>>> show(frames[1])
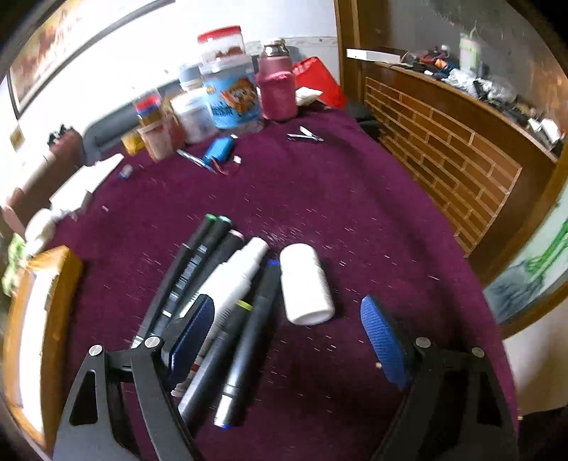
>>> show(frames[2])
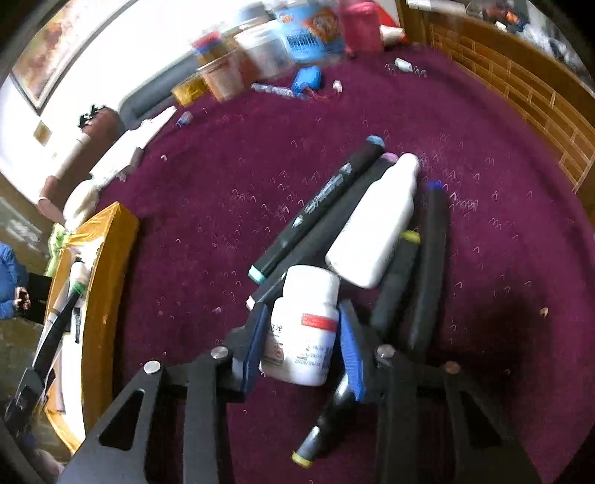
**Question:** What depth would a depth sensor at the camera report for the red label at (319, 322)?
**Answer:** 4.1 inches

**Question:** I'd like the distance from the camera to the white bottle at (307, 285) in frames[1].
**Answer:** 6.2 inches

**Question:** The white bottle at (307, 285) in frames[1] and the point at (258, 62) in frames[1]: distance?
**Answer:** 15.9 inches

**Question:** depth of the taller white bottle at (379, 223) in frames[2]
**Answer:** 4.6 inches

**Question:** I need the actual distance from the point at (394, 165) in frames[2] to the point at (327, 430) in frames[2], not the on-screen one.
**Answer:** 6.5 inches

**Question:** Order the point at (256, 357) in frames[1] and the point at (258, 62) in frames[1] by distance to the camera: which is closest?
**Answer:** The point at (256, 357) in frames[1]

